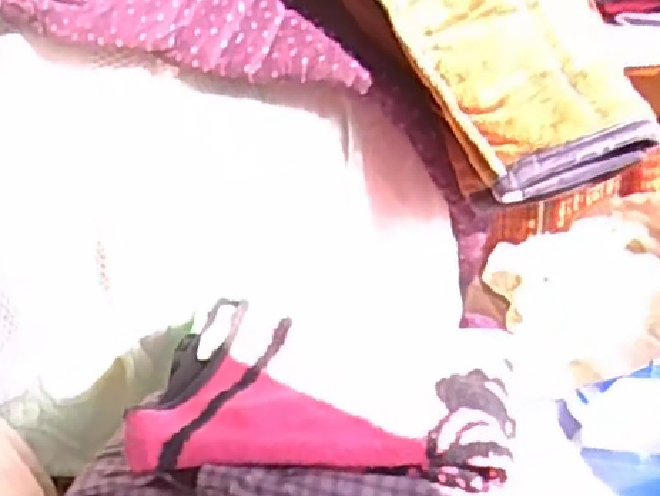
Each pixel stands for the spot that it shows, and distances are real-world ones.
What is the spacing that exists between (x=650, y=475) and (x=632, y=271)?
39.56 inches

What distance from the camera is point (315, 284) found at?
84.2 centimetres

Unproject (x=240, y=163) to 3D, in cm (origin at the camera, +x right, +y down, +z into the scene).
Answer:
(-8.0, -7.5, 82.2)

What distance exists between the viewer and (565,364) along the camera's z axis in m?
2.16

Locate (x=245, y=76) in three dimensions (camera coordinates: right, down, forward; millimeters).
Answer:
(-71, -145, 783)

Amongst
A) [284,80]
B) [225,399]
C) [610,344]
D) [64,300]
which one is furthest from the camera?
[610,344]

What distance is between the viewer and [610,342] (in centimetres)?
213.7

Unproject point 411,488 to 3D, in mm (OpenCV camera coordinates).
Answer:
(53, 157, 600)

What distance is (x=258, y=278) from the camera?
33.17 inches

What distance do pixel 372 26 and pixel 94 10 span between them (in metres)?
0.24

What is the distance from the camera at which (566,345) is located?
2171mm

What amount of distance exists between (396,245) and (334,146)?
0.11 metres

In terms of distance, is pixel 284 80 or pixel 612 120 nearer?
pixel 612 120

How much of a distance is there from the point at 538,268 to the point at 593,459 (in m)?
1.04

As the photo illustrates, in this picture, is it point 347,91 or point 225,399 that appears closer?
point 225,399

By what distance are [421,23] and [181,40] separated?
20.8 centimetres

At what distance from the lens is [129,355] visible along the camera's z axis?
863 mm

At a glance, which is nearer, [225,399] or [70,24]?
[225,399]

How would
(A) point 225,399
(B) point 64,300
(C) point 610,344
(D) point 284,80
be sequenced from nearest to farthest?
(A) point 225,399
(D) point 284,80
(B) point 64,300
(C) point 610,344

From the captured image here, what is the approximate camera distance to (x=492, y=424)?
610mm

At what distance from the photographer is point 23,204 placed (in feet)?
2.76

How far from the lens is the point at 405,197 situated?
823 millimetres

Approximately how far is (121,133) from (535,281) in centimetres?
164.0
